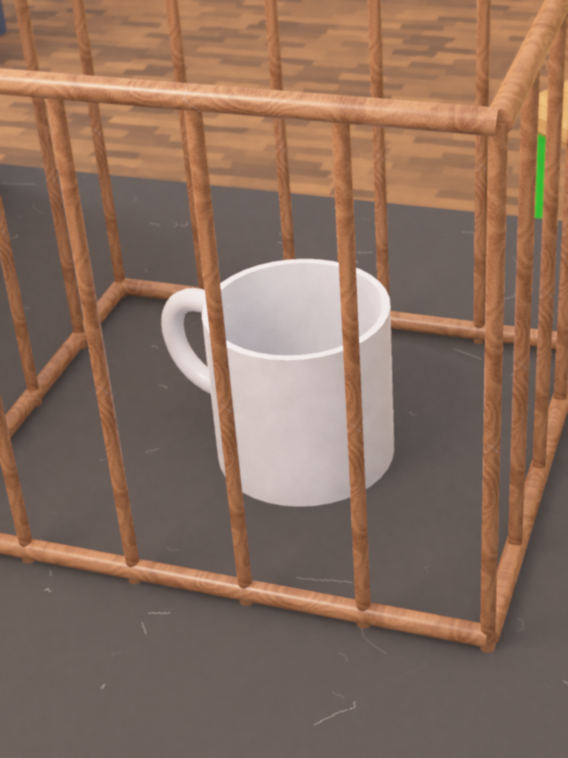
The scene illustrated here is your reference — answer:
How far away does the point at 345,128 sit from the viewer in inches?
17.12

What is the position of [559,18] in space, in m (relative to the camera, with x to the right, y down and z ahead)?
(0.091, -0.119, 0.477)

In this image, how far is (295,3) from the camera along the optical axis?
131.08 inches

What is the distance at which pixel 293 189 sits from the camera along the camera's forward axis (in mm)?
2572

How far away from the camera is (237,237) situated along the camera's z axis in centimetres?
81.1

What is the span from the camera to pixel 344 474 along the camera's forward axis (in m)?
0.61

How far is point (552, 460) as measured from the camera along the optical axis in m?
0.62

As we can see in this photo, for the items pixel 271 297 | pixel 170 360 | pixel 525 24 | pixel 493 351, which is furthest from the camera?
pixel 525 24

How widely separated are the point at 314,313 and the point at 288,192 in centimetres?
7.8

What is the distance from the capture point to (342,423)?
0.59m

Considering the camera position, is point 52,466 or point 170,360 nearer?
point 52,466

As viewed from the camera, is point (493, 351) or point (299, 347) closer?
point (493, 351)

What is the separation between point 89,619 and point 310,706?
0.328 feet

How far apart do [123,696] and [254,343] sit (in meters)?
0.18

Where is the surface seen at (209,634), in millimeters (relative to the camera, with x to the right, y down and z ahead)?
(-29, 98, 556)

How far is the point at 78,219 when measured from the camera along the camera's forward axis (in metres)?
0.49

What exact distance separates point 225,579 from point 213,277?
0.14m

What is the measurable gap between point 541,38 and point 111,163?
2.31m

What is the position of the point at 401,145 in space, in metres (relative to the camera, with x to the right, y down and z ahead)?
(0.218, -0.434, 2.690)

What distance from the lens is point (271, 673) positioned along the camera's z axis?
537mm

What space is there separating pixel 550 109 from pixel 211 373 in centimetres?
18.1

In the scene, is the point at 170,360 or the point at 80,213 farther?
the point at 170,360

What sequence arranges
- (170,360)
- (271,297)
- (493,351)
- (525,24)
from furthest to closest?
(525,24) > (170,360) > (271,297) > (493,351)
